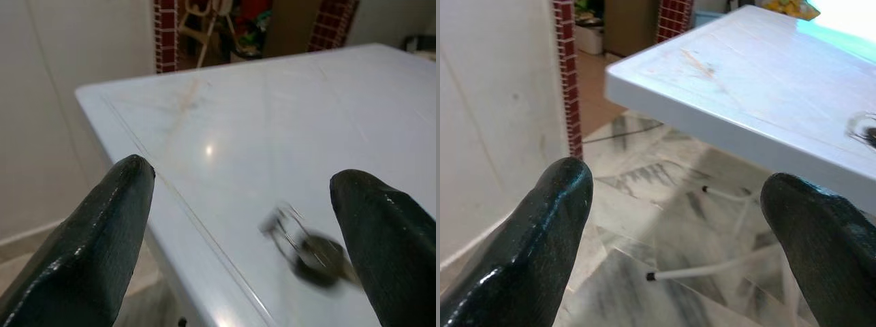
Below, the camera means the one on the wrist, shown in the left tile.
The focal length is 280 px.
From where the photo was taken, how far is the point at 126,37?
0.814 metres

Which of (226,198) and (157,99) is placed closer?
(226,198)

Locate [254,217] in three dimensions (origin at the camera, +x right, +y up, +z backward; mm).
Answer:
(28, -43, -217)

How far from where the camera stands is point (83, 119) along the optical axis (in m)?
0.348

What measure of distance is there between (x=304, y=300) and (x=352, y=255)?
0.318 feet

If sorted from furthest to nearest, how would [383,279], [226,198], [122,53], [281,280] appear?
1. [122,53]
2. [226,198]
3. [281,280]
4. [383,279]

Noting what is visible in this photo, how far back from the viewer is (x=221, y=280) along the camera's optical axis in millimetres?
176

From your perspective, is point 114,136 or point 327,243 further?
point 114,136

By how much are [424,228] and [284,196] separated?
6.92 inches

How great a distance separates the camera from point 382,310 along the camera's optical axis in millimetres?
74

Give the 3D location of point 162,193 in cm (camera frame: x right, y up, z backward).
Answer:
(-4.7, -2.6, -23.1)

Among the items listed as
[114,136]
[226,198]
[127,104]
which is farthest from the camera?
[127,104]

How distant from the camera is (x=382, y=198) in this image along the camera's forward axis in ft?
0.248

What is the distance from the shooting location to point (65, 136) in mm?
856

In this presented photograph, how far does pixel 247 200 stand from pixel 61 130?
2.627ft

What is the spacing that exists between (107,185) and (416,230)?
0.078 meters

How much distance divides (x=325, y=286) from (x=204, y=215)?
96mm

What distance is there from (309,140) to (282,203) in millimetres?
115

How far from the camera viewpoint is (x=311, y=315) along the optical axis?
16.2cm

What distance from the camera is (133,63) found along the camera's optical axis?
0.864 metres

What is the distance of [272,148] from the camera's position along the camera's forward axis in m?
0.298

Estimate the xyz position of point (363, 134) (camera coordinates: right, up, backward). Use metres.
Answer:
(0.179, 0.035, -0.340)

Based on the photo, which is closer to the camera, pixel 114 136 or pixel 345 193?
pixel 345 193
